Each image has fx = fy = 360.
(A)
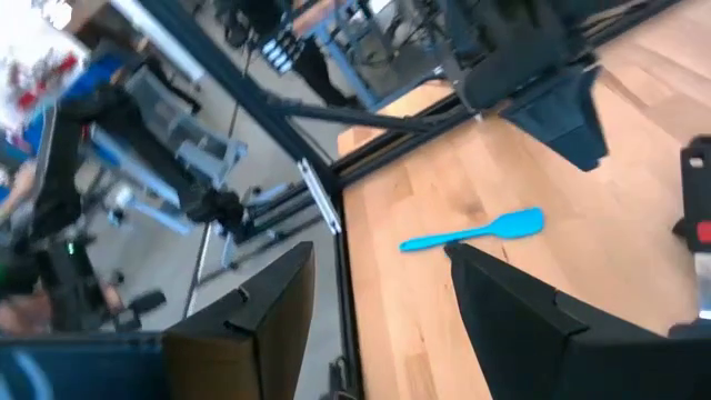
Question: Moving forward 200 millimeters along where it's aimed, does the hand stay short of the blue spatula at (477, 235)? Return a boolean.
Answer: True

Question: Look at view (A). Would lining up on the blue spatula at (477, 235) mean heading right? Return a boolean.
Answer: True

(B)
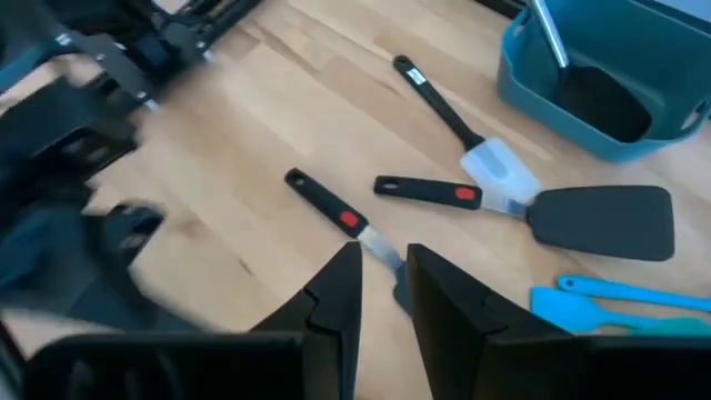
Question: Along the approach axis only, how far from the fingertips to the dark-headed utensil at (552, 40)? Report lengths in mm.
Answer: About 346 millimeters

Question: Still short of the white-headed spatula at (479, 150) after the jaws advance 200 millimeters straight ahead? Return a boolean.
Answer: True

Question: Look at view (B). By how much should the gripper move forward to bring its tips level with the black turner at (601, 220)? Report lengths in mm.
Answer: About 233 millimeters

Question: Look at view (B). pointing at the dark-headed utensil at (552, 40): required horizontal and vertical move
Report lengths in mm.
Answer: 212 millimeters to the right / 81 millimeters up

